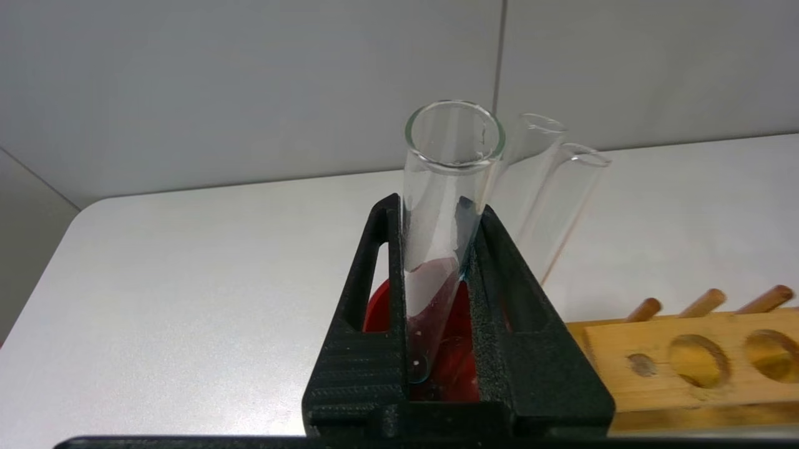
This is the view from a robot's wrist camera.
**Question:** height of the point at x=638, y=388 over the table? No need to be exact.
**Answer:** 9 cm

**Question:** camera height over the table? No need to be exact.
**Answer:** 27 cm

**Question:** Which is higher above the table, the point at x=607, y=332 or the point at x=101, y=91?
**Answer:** the point at x=101, y=91

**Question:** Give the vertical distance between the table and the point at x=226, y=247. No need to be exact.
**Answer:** 0 cm

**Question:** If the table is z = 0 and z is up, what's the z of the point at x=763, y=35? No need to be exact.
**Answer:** 10 cm

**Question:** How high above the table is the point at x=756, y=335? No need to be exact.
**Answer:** 9 cm

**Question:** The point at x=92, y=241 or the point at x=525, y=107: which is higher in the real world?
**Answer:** the point at x=525, y=107

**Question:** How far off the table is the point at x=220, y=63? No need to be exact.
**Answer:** 13 cm

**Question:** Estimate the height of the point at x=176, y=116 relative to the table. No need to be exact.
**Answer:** 9 cm

